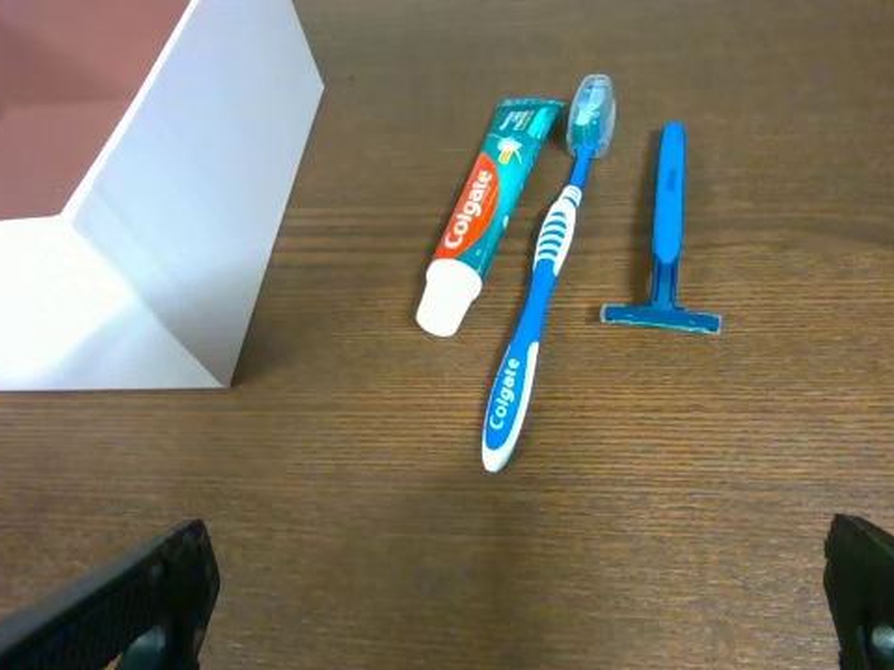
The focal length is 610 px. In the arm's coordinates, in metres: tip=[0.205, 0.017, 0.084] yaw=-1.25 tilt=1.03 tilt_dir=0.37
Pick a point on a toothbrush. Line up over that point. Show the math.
Toothbrush: pixel (591, 114)
Going straight down, the gripper lands at: (534, 639)
Offset right in the image ≈ 0.031 m
Offset up in the image ≈ 0.208 m
Image right, in the arm's axes = (cos(yaw), sin(yaw)) = (cos(-1.25), sin(-1.25)) = (0.315, -0.949)
Image up, in the arm's axes = (-sin(yaw), cos(yaw)) = (0.949, 0.315)
Move = offset right · image right + offset up · image up = 0.031 · (0.315, -0.949) + 0.208 · (0.949, 0.315) = (0.207, 0.036) m
New position = tip + move = (0.205, 0.017) + (0.207, 0.036) = (0.412, 0.053) m
Distance to move = √(0.207² + 0.036²) = 0.210 m
Lined up before the move (within 0.02 m)? 0.210 ≥ 0.02, so no
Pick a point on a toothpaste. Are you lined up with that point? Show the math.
Toothpaste: pixel (524, 114)
Going straight down, the gripper lands at: (534, 639)
Offset right in the image ≈ 0.000 m
Offset up in the image ≈ 0.225 m
Image right, in the arm's axes = (cos(yaw), sin(yaw)) = (cos(-1.25), sin(-1.25)) = (0.315, -0.949)
Image up, in the arm's axes = (-sin(yaw), cos(yaw)) = (0.949, 0.315)
Move = offset right · image right + offset up · image up = 0.000 · (0.315, -0.949) + 0.225 · (0.949, 0.315) = (0.214, 0.071) m
New position = tip + move = (0.205, 0.017) + (0.214, 0.071) = (0.419, 0.088) m
Distance to move = √(0.214² + 0.071²) = 0.225 m
Lined up (within 0.02 m)? 0.225 ≥ 0.02, so no
